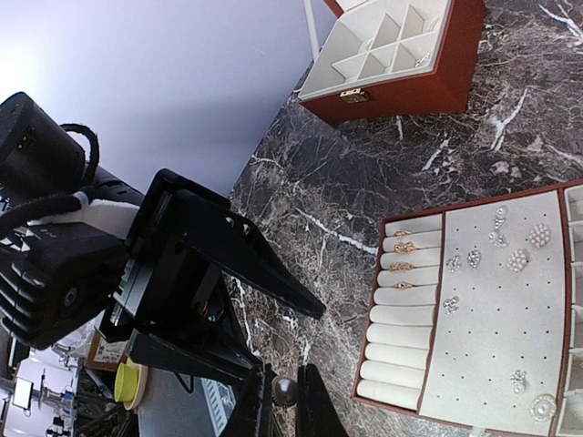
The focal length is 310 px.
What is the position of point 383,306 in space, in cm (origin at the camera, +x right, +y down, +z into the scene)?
(7.9, 6.8, 22.9)

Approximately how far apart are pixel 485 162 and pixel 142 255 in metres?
0.259

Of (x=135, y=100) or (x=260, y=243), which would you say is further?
(x=135, y=100)

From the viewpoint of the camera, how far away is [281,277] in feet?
0.461

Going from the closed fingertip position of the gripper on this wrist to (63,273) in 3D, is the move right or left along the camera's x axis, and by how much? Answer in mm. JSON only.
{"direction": "left", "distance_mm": 65}

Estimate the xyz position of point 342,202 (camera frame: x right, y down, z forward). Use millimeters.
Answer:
(69, -19, 354)

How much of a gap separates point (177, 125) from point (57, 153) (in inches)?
20.20

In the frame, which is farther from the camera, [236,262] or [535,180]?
[535,180]

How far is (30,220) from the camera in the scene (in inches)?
2.96

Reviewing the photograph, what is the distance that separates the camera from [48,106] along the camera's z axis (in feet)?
1.619

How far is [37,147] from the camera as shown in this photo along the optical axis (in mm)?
124

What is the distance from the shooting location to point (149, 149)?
2.022 ft

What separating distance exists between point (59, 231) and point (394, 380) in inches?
8.61

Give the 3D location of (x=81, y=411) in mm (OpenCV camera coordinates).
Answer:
(-2188, 2092, 2447)

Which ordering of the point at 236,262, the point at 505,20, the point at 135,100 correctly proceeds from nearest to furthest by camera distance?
the point at 236,262 → the point at 505,20 → the point at 135,100

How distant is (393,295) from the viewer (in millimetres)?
225

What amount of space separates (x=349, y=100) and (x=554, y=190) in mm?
244

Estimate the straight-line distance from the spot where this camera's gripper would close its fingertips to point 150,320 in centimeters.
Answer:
9.0

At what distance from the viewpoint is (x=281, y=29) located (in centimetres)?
60.0

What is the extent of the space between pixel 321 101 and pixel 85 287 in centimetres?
36.2

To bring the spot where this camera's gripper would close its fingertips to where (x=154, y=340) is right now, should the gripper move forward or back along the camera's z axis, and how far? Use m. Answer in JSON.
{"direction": "forward", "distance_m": 0.042}

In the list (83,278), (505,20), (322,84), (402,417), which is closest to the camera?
(83,278)

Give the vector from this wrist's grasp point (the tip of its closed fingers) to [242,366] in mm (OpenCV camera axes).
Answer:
(-21, 23, 52)

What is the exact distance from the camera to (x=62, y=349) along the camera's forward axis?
2.929 meters

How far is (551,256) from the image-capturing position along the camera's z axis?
13.7cm

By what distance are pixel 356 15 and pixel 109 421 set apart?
3.802 metres
